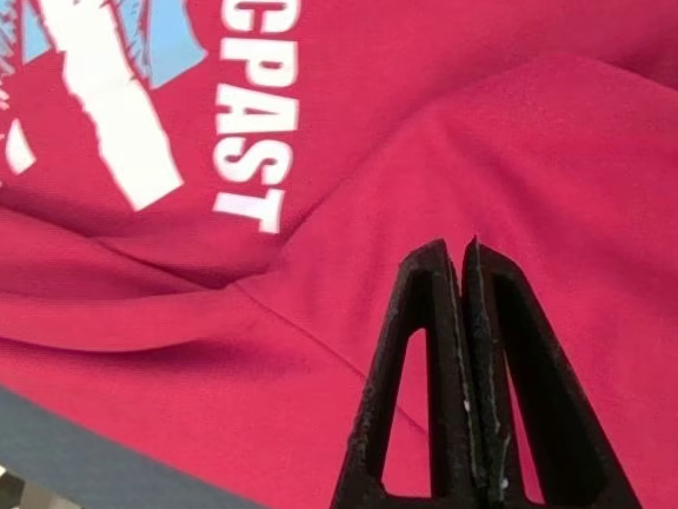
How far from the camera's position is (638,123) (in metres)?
0.171

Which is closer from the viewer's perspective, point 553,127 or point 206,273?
point 553,127

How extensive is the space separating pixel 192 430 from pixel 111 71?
0.392 ft

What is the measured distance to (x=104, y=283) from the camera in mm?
260

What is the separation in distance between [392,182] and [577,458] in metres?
0.128

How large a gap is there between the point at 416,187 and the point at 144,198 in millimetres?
97

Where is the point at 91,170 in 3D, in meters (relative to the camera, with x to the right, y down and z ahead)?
(-0.083, -0.028, 0.261)

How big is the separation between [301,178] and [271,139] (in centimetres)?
1.5

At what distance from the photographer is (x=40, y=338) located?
0.270 metres

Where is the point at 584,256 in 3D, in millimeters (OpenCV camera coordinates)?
(64, 0, 194)

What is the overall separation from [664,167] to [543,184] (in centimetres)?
3.0

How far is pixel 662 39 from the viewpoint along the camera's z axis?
0.185 m

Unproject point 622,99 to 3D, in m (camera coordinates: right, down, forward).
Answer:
(0.064, -0.035, 0.170)

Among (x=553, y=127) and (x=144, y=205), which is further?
(x=144, y=205)

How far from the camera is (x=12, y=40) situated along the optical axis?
0.873 feet

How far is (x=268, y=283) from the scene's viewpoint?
9.15 inches

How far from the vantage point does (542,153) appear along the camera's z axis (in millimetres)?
189

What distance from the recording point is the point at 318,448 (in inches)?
9.12

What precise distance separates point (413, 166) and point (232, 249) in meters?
0.067

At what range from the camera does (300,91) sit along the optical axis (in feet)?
0.743

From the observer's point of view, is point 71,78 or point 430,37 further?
point 71,78
